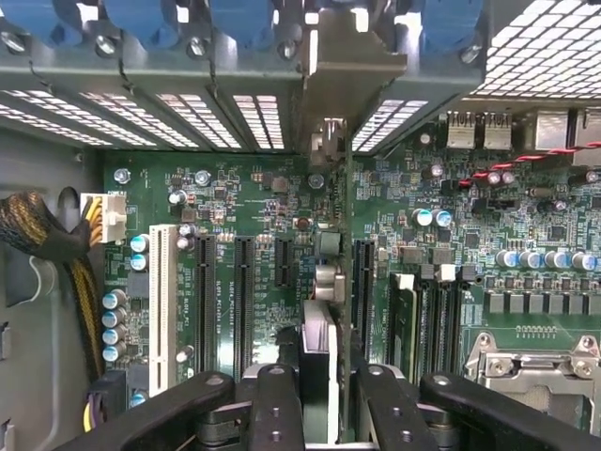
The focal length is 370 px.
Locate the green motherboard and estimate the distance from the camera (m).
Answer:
[243, 189], 0.191 m

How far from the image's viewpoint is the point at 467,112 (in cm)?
17.3

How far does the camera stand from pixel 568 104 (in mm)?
159

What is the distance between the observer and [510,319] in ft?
0.641

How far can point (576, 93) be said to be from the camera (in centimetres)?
14.9

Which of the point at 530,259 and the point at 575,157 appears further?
the point at 530,259

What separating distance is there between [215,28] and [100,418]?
174 mm

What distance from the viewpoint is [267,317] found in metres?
0.194

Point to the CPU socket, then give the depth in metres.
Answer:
[535, 362], 0.194 metres

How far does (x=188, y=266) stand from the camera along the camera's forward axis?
191 mm

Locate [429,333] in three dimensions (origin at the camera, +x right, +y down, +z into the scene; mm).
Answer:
(68, 54, 193)

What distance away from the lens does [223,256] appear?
0.631ft

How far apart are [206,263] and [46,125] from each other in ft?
0.293

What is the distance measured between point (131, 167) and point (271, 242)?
82mm

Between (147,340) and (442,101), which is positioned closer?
(442,101)

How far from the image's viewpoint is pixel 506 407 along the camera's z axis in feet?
0.290

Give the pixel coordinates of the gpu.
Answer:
(319, 330)

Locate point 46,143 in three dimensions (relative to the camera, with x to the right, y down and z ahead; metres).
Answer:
(-0.108, -0.037, 0.156)

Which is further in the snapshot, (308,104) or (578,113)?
(578,113)

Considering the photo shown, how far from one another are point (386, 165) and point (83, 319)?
0.172m
